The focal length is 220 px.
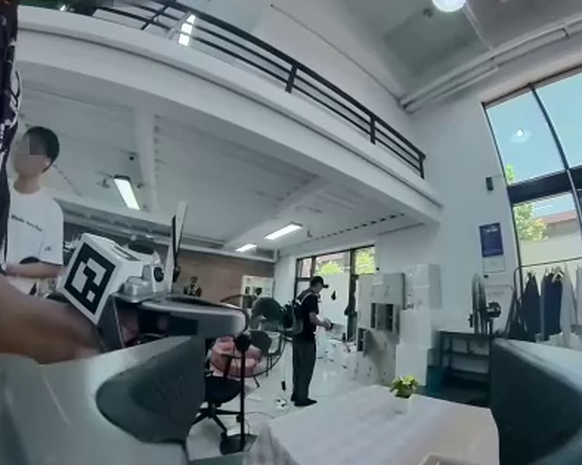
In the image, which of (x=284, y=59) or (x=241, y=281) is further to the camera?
(x=241, y=281)

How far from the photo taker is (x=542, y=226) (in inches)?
72.05

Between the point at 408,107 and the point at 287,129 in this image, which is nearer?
the point at 287,129

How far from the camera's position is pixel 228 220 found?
5.038 metres

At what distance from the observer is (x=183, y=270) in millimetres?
5965

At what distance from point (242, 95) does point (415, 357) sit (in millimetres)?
3578

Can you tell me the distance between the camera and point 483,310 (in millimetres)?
1590

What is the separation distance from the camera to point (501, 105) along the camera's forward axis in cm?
249.6

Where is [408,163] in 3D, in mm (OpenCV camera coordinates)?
(1939, -1202, 3324)

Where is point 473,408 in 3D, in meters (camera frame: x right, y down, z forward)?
(0.691, 0.723, 0.557)

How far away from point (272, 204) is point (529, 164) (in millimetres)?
4243

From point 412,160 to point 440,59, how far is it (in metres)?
2.570

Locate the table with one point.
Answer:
(343, 446)

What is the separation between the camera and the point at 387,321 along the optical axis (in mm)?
3075

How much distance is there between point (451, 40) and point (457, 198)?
131.00 inches

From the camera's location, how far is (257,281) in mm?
6428

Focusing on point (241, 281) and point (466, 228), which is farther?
point (241, 281)

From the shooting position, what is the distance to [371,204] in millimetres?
3457
